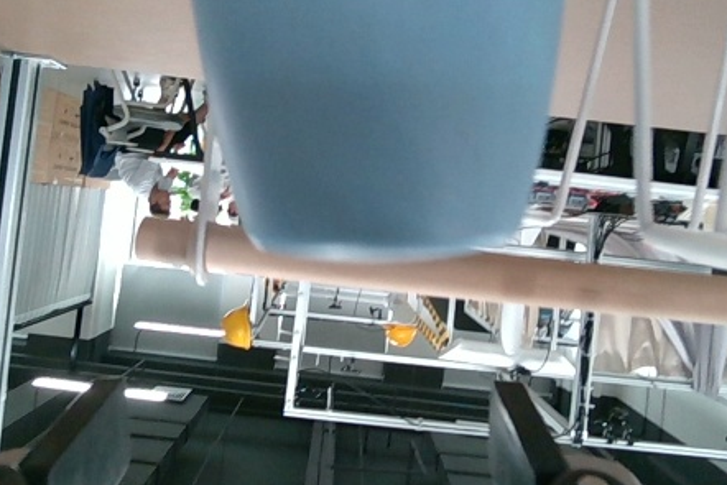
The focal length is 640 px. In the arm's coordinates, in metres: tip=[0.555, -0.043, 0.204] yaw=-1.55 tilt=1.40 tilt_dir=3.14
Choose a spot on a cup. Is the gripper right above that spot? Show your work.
Cup: pixel (375, 9)
Going straight down, the gripper lands at: (325, 274)
Gap right in the image ≈ 0.006 m
Gap up in the image ≈ 0.055 m
Image right, in the arm's axes = (cos(yaw), sin(yaw)) = (cos(-1.55), sin(-1.55)) = (0.021, -1.000)
Image up, in the arm's axes = (-sin(yaw), cos(yaw)) = (1.000, 0.021)
Move = gap right × image right + gap up × image up = 0.006 × (0.021, -1.000) + 0.055 × (1.000, 0.021) = (0.055, -0.005) m
Goal = tip + move = (0.555, -0.043) + (0.055, -0.005) = (0.610, -0.048) m
Distance to move = √(0.055² + (-0.005)²) = 0.055 m
Lined up (within 0.02 m)? 0.055 ≥ 0.02, so no
